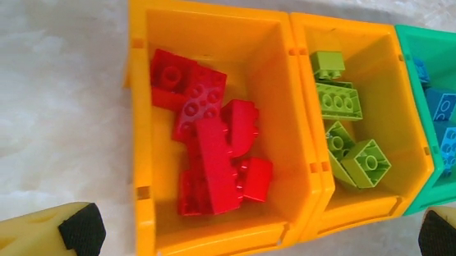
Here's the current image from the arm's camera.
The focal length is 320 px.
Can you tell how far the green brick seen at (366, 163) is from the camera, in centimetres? 28.7
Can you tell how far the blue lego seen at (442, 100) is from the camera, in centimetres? 35.6
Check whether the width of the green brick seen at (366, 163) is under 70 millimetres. yes
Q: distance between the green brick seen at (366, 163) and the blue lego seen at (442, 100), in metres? 0.140
